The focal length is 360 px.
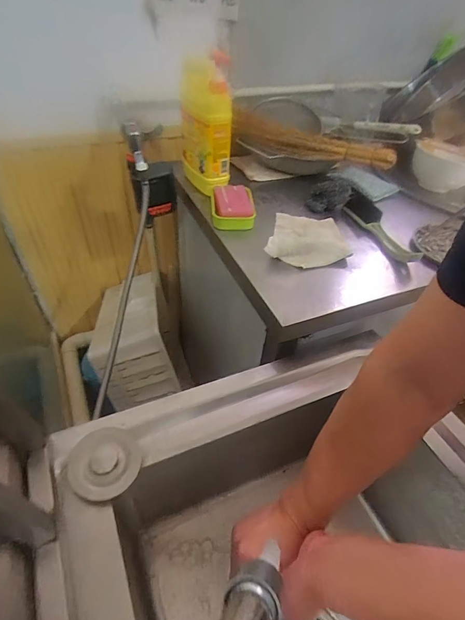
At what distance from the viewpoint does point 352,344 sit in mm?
606

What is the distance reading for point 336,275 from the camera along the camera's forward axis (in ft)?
2.02

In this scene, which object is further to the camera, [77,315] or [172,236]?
[77,315]

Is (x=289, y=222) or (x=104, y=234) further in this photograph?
(x=104, y=234)

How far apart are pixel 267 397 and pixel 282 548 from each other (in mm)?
186

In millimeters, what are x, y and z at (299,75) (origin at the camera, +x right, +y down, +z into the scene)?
(171, -600, 936)

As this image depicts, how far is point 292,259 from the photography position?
0.62m

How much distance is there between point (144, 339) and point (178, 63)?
2.067 ft

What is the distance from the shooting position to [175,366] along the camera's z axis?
4.277ft

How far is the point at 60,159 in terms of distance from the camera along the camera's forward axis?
771 mm

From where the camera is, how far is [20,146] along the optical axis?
28.44 inches

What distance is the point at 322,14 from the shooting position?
0.81 meters

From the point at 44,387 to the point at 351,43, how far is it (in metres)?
1.22

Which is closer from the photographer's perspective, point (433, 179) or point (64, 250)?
point (433, 179)

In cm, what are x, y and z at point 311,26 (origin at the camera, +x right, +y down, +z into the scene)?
(17.5, -63.2, 81.9)

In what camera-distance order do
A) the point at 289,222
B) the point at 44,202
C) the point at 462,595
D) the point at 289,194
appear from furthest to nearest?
the point at 44,202 > the point at 289,194 > the point at 289,222 > the point at 462,595

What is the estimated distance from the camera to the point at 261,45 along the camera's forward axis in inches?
31.12

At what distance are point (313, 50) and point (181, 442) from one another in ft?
3.08

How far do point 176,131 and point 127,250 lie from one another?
39.4 centimetres

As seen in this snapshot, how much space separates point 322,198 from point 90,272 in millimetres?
722

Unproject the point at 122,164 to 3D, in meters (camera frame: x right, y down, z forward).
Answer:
(-0.258, -0.338, 0.840)

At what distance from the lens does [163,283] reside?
114.2 cm

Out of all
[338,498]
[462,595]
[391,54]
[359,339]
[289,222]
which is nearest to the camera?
[462,595]
